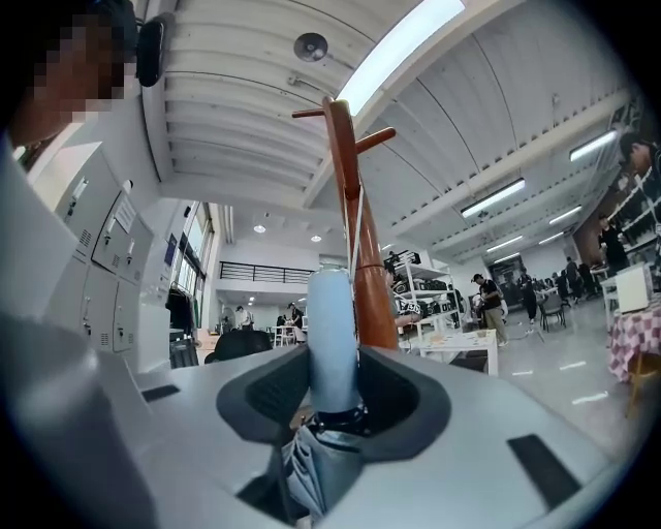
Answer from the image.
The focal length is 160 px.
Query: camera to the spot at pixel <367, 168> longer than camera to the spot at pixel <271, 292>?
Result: No
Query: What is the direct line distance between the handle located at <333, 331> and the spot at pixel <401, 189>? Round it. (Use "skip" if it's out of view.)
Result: ~2.7 metres
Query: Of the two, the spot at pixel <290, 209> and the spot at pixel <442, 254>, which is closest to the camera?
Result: The spot at pixel <290, 209>
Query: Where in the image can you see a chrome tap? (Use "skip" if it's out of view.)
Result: skip
